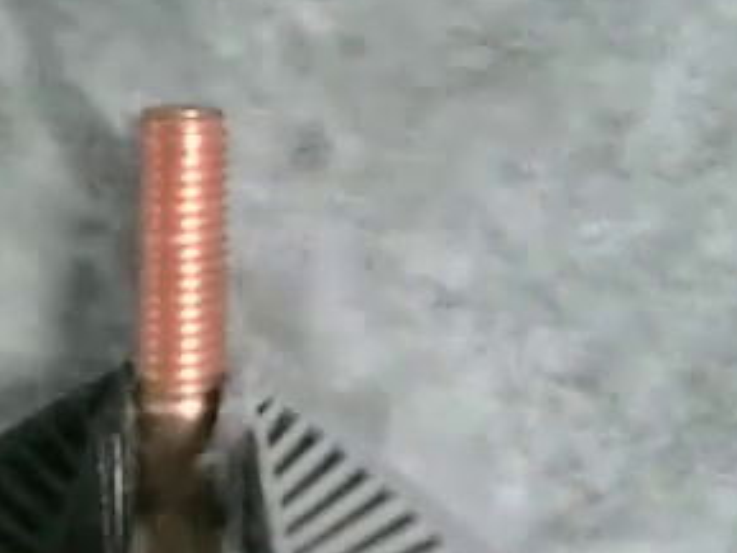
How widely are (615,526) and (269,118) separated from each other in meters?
0.07

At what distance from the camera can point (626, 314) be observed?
141 millimetres

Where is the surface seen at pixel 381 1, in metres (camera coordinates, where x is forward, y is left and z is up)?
(0.125, -0.002, 0.030)

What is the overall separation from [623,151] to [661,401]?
3.3 centimetres

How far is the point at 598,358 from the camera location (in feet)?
0.47

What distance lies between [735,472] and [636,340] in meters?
0.02

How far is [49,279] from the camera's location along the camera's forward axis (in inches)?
5.57

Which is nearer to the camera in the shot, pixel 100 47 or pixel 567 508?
pixel 100 47

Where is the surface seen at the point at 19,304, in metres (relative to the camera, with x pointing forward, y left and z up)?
(0.143, 0.044, -0.004)

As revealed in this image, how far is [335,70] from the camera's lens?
0.13 meters

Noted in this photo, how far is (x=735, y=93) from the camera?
0.13 metres

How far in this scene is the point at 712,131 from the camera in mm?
130

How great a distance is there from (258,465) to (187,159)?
35mm

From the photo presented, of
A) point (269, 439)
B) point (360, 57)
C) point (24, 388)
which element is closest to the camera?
point (269, 439)

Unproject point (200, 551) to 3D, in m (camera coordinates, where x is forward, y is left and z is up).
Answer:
(0.126, 0.018, -0.030)

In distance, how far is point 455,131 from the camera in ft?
0.43

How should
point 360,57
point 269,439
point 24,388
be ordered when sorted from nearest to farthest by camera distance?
point 269,439 → point 360,57 → point 24,388

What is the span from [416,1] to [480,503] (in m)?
0.07

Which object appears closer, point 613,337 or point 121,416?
point 121,416

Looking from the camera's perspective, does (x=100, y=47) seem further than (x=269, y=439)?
Yes

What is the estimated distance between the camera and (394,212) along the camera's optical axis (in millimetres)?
136

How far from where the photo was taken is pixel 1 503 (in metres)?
0.10
